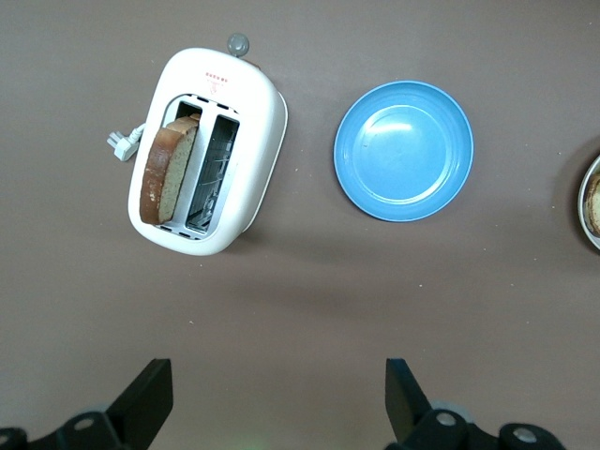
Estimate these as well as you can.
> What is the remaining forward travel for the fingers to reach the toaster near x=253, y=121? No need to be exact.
23 centimetres
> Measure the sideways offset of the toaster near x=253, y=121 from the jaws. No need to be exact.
4 centimetres left
